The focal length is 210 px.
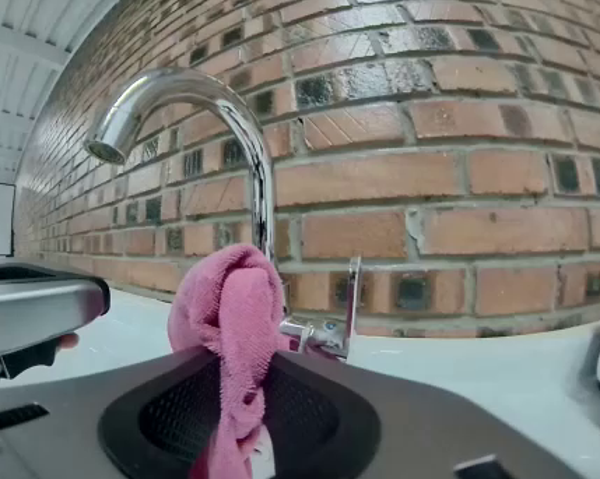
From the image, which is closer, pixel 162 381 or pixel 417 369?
pixel 162 381

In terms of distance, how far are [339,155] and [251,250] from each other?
182 mm

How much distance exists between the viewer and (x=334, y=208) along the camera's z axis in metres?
0.238

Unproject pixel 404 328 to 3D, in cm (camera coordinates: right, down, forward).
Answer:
(11.5, 9.4, 21.6)

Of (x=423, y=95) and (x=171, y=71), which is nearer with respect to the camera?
(x=171, y=71)

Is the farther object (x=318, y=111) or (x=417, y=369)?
(x=318, y=111)

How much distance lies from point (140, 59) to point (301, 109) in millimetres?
537

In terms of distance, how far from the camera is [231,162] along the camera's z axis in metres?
0.274

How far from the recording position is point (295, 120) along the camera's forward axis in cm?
25.1

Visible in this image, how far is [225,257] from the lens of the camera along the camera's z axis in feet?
0.321

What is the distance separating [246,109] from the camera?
14.5 centimetres

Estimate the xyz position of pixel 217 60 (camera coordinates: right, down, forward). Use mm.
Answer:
(-126, -319, 286)

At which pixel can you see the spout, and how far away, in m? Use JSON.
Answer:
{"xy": [224, 112], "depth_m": 0.134}

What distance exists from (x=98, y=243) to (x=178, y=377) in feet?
1.816

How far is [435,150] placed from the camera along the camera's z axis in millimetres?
211

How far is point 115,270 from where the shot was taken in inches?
13.77

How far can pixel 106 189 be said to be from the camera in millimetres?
369

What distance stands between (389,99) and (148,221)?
413mm
